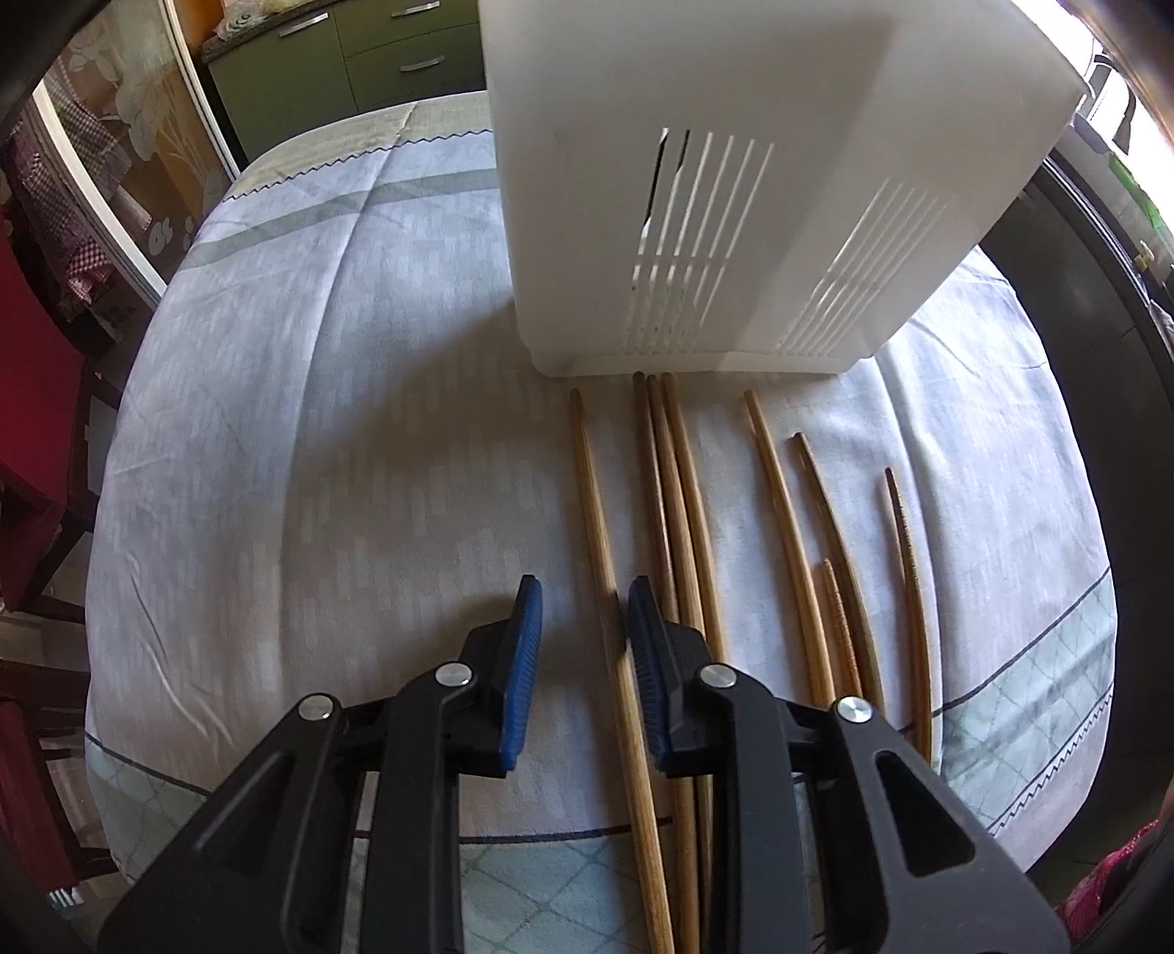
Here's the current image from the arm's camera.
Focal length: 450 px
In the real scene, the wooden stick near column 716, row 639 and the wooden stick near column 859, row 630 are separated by 5 centimeters, point to point.
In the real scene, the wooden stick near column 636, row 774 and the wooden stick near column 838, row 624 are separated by 8 centimeters, point to point.
